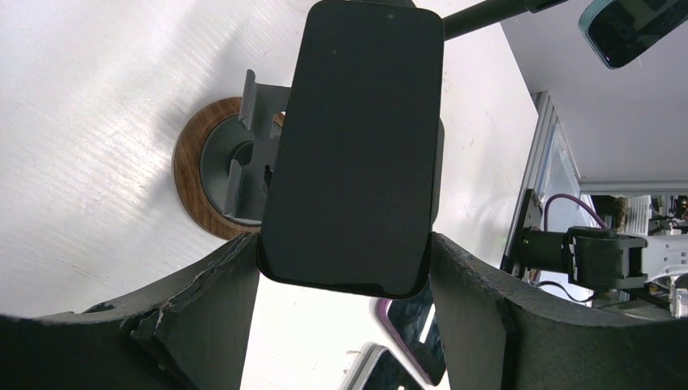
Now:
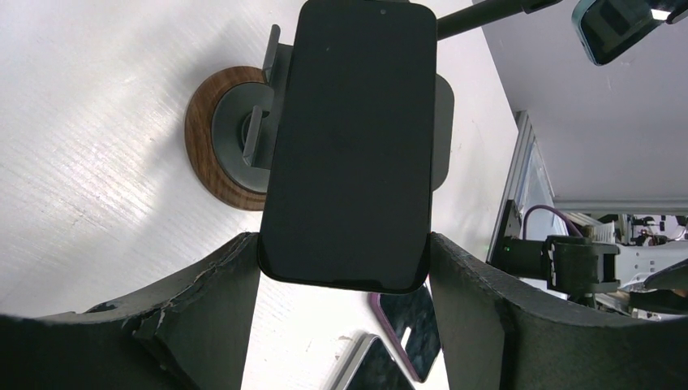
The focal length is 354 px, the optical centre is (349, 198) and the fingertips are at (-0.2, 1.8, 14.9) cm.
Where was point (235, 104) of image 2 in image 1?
[223, 140]
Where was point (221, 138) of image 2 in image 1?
[210, 176]
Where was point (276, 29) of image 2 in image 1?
[250, 73]
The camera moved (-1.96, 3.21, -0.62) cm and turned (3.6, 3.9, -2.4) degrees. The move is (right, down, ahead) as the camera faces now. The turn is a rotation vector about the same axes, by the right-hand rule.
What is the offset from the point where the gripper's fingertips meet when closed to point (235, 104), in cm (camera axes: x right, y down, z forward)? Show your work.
In image 1: (223, 140)
Lens distortion: small
Without the rotation = (223, 140) rotated by (-3.6, -3.9, 2.4) degrees = (199, 156)
Shift in y = 156 − 104 = 52 px
Pixels from centre = 156 − 198 = -42 px
Depth = (focal length × move down − pixels from centre × move ahead) ÷ shift = (354 × 3.21 − (-42) × (-0.62)) ÷ 52 = (1136.34 − 26.04) ÷ 52 = 1110.3 ÷ 52 = 21.4 cm
Right of the camera = (x − centre x) × depth ÷ focal length = (235 − 349) × 21.4 ÷ 354 = -6.9 cm
Down from the camera = (y − centre y) × depth ÷ focal length = (104 − 198) × 21.4 ÷ 354 = -5.7 cm
Offset = (right, down, depth) − fingertips = (-6.9, -5.7, 21.4) − (-0.2, 1.8, 14.9) = (-6.7, -7.5, 6.5) cm
Would the fingertips close on that exact spot? no
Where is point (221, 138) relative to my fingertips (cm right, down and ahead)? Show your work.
In image 1: (210, 176)
Lens distortion: small
Without the rotation = (210, 176) rotated by (-3.6, -3.9, 2.4) degrees = (182, 191)
Shift in y = 191 − 138 = 53 px
Pixels from centre = 191 − 198 = -7 px
Depth = (focal length × move down − pixels from centre × move ahead) ÷ shift = (354 × 3.21 − (-7) × (-0.62)) ÷ 53 = (1136.34 − 4.34) ÷ 53 = 1132 ÷ 53 = 21.4 cm
Right of the camera = (x − centre x) × depth ÷ focal length = (221 − 349) × 21.4 ÷ 354 = -7.7 cm
Down from the camera = (y − centre y) × depth ÷ focal length = (138 − 198) × 21.4 ÷ 354 = -3.6 cm
Offset = (right, down, depth) − fingertips = (-7.7, -3.6, 21.4) − (-0.2, 1.8, 14.9) = (-7.5, -5.4, 6.5) cm
Would the fingertips close on that exact spot? no
